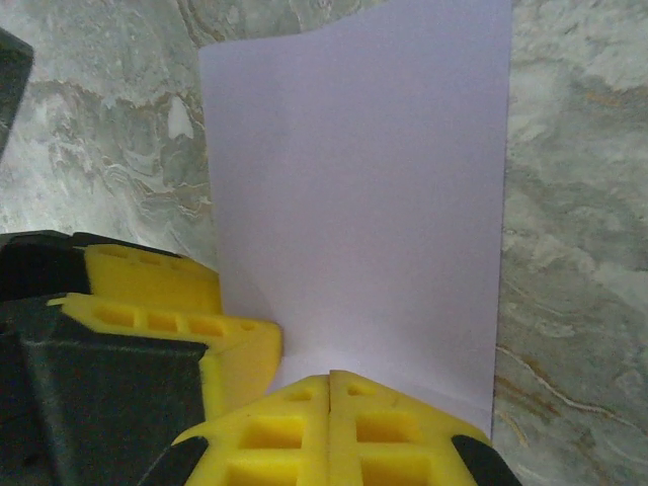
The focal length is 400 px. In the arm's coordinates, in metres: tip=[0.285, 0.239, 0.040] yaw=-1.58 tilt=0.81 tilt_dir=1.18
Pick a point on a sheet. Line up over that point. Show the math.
Sheet: at (365, 182)
Spot straight below the gripper: (391, 357)
Error right in the image: about -0.007 m
Error up in the image: about 0.049 m
Image right, in the arm's axes = (cos(yaw), sin(yaw)) = (cos(-1.58), sin(-1.58)) = (-0.009, -1.000)
Image up, in the arm's axes = (-sin(yaw), cos(yaw)) = (1.000, -0.009)
Move = error right * image right + error up * image up = -0.007 * (-0.009, -1.000) + 0.049 * (1.000, -0.009) = (0.049, 0.007) m
Goal = tip + move = (0.285, 0.239) + (0.049, 0.007) = (0.334, 0.246) m
Distance to move = sqrt(0.049^2 + 0.007^2) = 0.049 m
Already lined up (within 0.02 m)? 0.049 >= 0.02, so no
